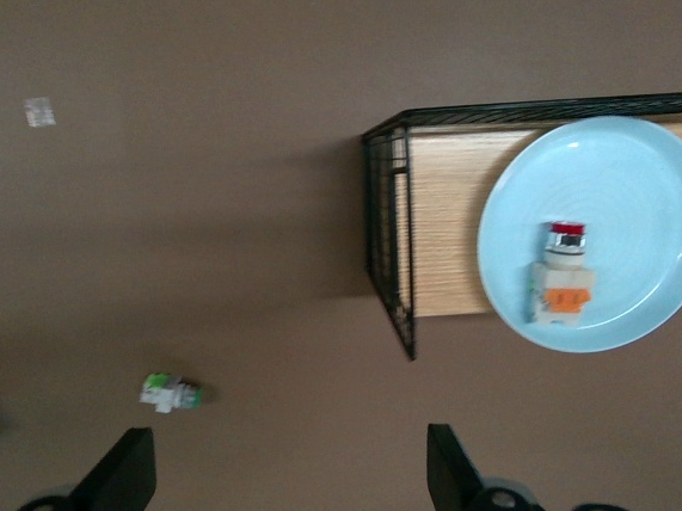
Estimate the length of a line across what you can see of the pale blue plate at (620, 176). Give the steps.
Physical size ≈ 18.1 cm
Edges: (589, 119), (589, 351)
Apparent size = 351 − 119 = 232 px
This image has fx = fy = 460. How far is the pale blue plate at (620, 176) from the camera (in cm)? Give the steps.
Depth = focal length × physical size ÷ apparent size = 460 × 18.1 ÷ 232 = 35.9 cm
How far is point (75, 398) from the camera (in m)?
0.575
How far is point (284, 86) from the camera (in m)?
0.497
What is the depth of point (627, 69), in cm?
49.8
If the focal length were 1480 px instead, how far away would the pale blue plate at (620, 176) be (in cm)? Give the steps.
Depth = focal length × physical size ÷ apparent size = 1480 × 18.1 ÷ 232 = 115.5 cm
